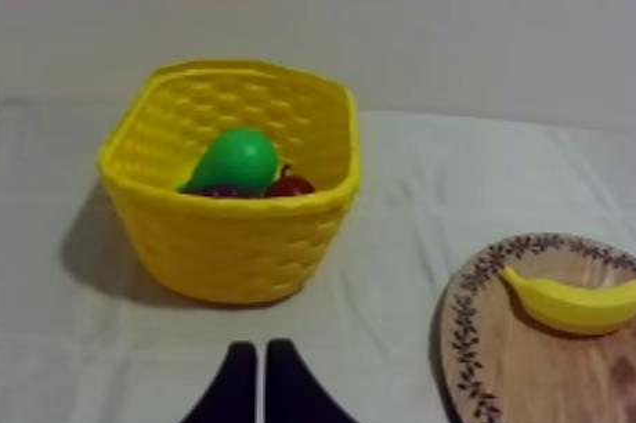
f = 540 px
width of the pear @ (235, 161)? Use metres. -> 0.069 m, roughly.
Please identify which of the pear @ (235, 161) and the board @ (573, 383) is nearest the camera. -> The board is closer.
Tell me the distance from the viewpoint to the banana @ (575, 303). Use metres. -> Estimated at 0.368 m.
